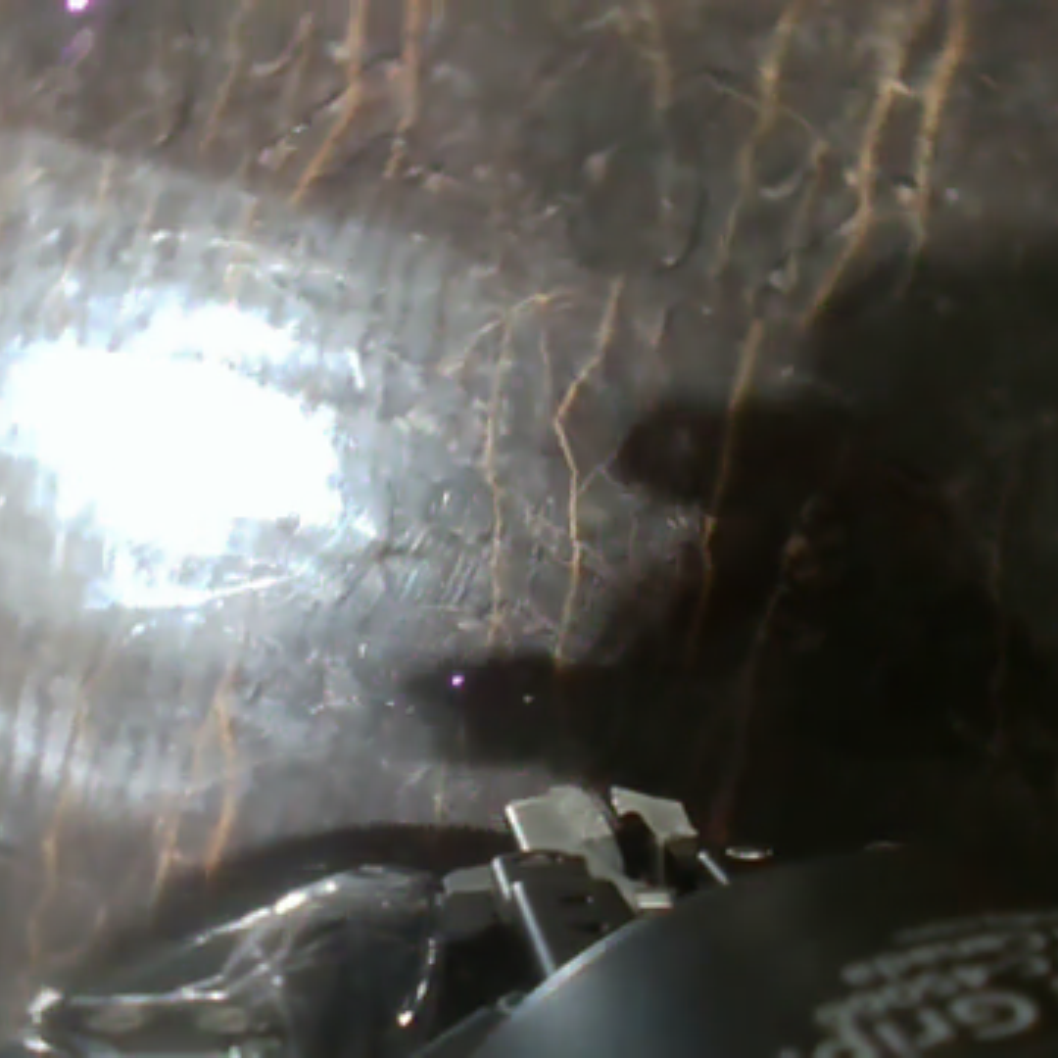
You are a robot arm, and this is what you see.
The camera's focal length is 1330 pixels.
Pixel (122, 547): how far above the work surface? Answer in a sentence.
Relative to the work surface, the height of pixel (122, 547) is 0.0 cm.
